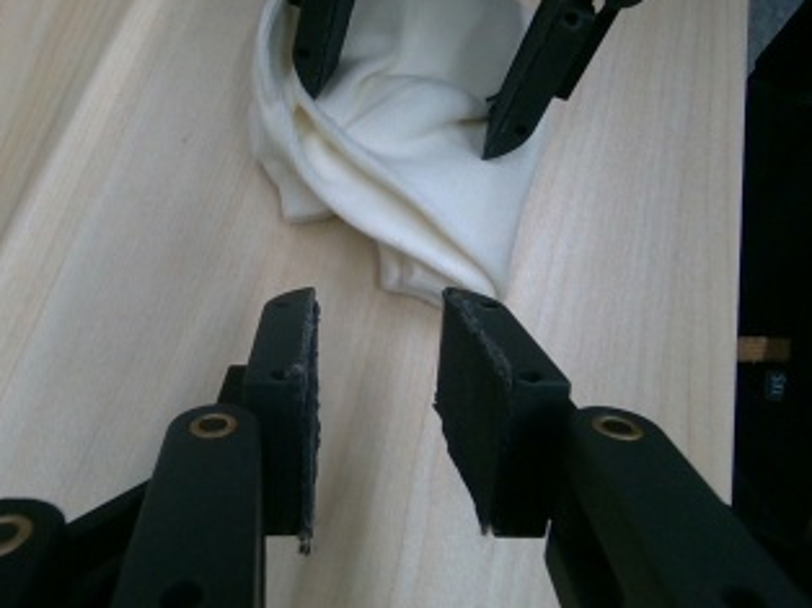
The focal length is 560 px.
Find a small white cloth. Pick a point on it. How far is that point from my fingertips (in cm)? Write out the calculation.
Where the fingertips would meet: pixel (378, 335), depth ≈ 11.4 cm
Small white cloth: pixel (365, 151), depth ≈ 13.8 cm
Forward = object depth - fingertip depth = 13.8 - 11.4 = 2.4 cm
Right of the fingertips ≈ -0.1 cm
Down from the fingertips ≈ -4.4 cm
Total distance = √(forward² + right² + down²) = √(2.4² + (-0.1)² + (-4.4)²) = 5.0 cm
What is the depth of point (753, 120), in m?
0.293
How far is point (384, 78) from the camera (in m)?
0.154
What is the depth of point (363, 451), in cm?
14.4
